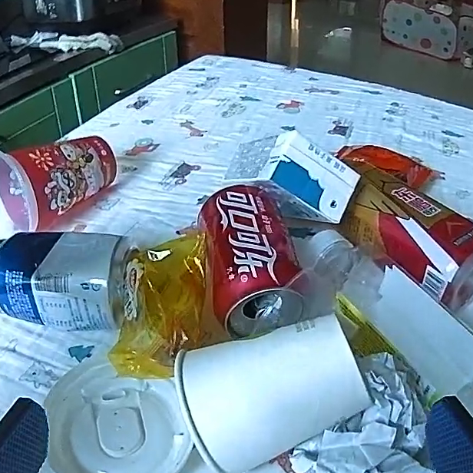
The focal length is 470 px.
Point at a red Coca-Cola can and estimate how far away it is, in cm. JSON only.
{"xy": [253, 265], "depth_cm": 28.6}
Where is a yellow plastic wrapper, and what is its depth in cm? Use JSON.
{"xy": [163, 303], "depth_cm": 28.0}
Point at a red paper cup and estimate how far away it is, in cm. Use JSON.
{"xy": [35, 186], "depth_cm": 37.6}
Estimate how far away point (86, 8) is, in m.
0.980
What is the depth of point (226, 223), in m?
0.322
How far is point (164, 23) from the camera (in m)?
1.151
